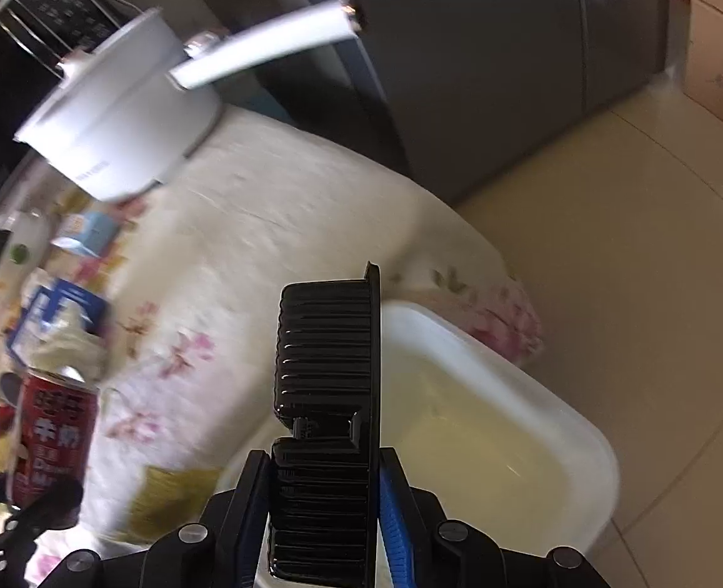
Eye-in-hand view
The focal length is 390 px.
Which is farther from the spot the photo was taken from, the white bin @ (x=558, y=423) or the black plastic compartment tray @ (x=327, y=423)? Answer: the white bin
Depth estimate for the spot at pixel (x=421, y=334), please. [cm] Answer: 27.5cm
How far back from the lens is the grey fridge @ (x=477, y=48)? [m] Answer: 0.397m
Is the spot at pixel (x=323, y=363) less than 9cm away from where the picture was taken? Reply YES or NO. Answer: NO
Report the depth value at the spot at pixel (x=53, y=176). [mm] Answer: 498mm
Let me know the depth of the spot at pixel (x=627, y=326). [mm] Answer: 443mm
